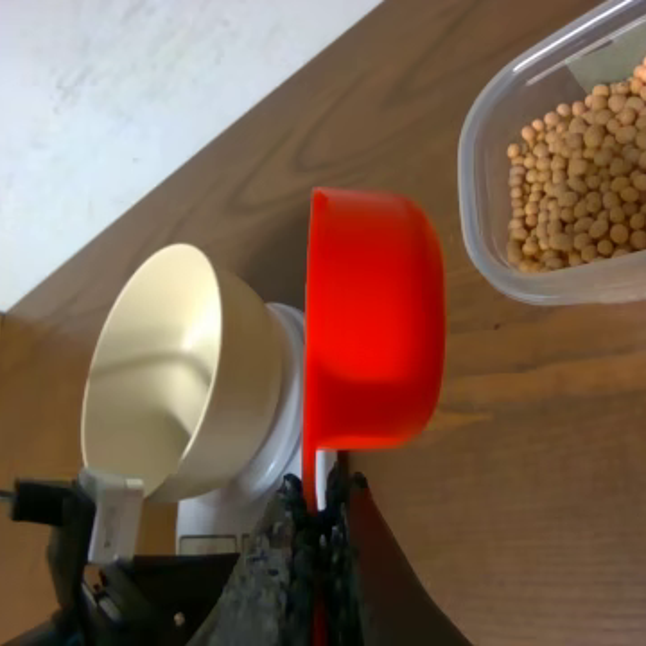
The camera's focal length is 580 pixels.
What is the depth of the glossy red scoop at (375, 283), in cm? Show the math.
Actual span ≈ 4.2 cm
Endpoints: (372, 447), (377, 194)
Apparent span = √((377 − 372)² + (447 − 194)²) = 253 px
Depth = focal length × actual span / apparent span = 580 × 4.2 / 253 = 9.6 cm
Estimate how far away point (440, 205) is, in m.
0.359
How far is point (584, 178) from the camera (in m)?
0.238
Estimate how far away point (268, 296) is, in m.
0.466
